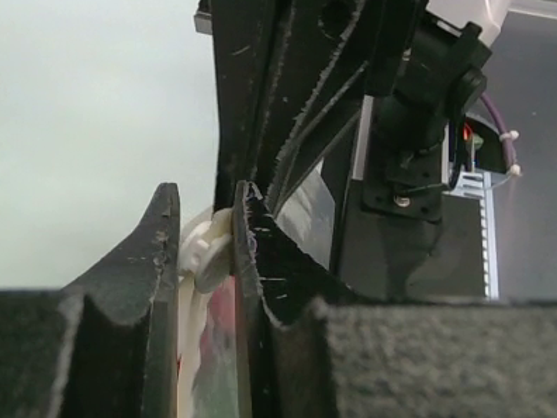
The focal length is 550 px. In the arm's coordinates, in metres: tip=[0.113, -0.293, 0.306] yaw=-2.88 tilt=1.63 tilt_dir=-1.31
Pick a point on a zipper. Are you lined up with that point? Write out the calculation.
Zipper: pixel (204, 249)
Where the gripper would land if lowered straight down: (210, 208)
Gap right in the image ≈ -0.001 m
Gap up in the image ≈ -0.014 m
Image right, in the arm's axes = (cos(yaw), sin(yaw)) = (cos(-2.88), sin(-2.88)) = (-0.966, -0.259)
Image up, in the arm's axes = (-sin(yaw), cos(yaw)) = (0.259, -0.966)
Move = gap right * image right + gap up * image up = -0.001 * (-0.966, -0.259) + (-0.014) * (0.259, -0.966) = (-0.003, 0.014) m
Target = tip + move = (0.113, -0.293) + (-0.003, 0.014) = (0.110, -0.279) m
Length of the move = sqrt((-0.003)^2 + 0.014^2) = 0.014 m
Lined up (within 0.02 m)? 0.014 < 0.02, so yes
